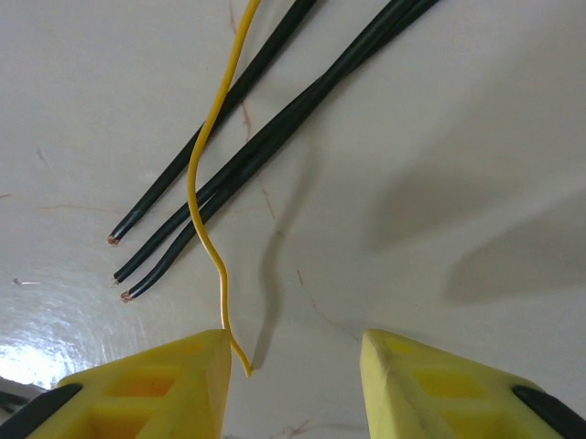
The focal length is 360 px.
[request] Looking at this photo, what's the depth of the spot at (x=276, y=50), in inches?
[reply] Approximately 2.9 in.
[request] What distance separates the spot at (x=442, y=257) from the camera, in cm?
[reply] Around 8.7 cm.
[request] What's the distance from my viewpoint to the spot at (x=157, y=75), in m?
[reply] 0.081 m, roughly.
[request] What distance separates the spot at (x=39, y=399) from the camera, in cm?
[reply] Around 6.1 cm.
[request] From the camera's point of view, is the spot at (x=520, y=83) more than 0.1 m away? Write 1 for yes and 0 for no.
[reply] 0
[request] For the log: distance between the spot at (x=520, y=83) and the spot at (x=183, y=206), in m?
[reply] It comes to 0.080 m.
